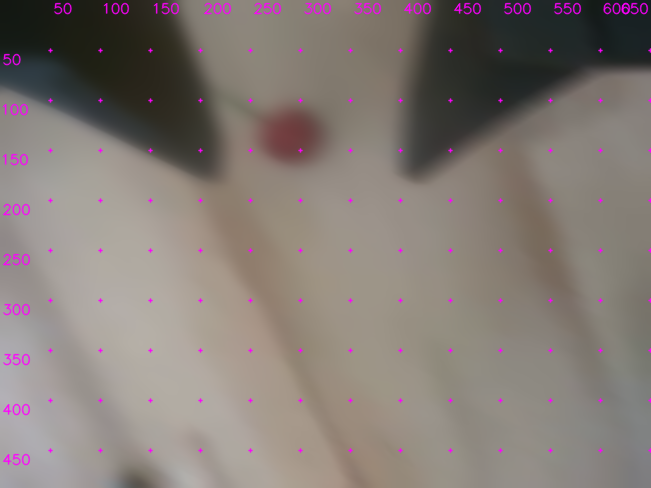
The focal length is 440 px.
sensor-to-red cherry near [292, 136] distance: 18.0 centimetres
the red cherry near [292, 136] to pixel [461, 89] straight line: 12.4 centimetres
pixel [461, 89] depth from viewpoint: 6.3 centimetres
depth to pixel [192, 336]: 23.3 centimetres
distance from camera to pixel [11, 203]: 23.6 centimetres
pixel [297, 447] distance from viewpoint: 23.8 centimetres
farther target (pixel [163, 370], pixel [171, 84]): pixel [163, 370]
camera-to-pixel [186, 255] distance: 22.1 centimetres
